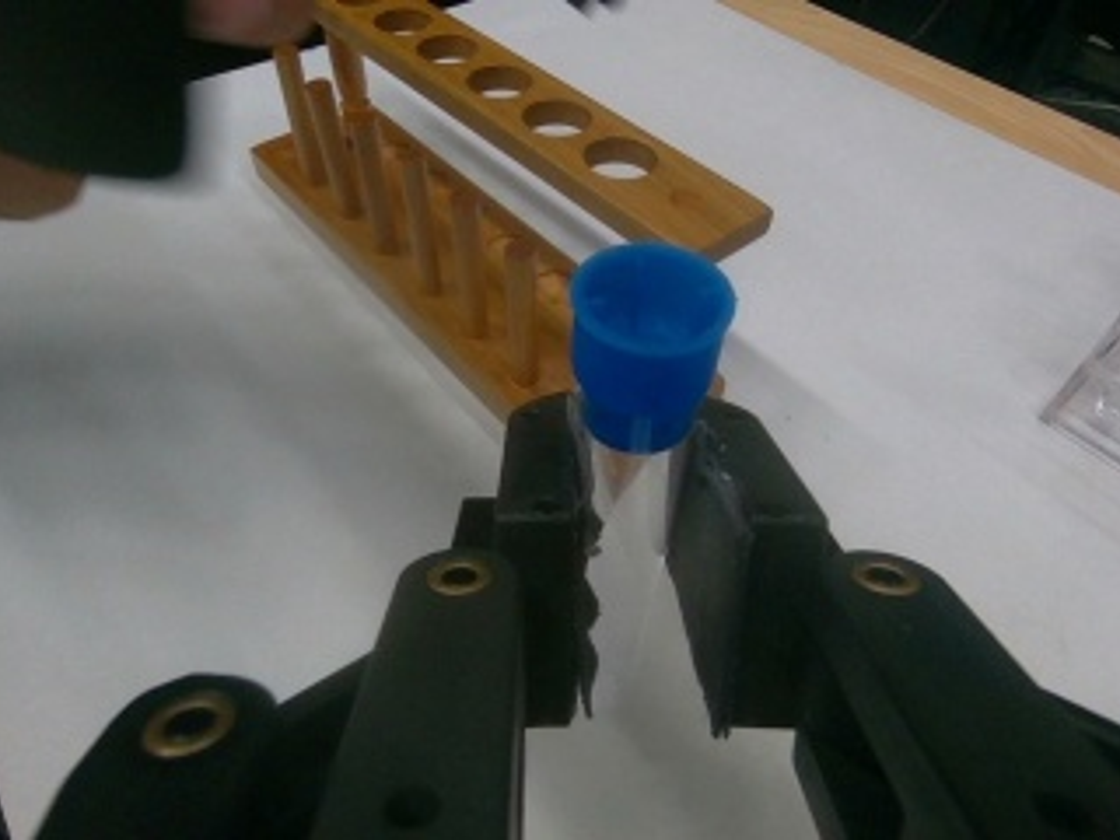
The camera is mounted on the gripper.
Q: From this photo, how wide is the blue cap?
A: 1.3 cm
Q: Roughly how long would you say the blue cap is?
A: 2.0 cm
